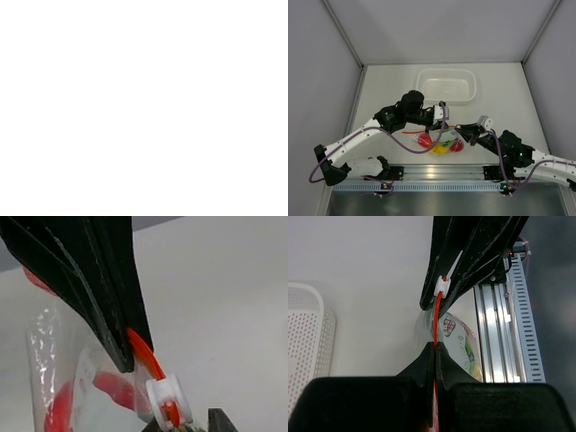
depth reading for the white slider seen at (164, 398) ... 13.4 cm
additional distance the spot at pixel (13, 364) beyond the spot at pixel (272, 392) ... 7.8 cm
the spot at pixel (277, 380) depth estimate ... 49.5 cm
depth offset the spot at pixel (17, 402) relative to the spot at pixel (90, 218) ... 36.2 cm
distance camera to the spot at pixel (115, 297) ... 15.5 cm
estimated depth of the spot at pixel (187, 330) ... 57.9 cm
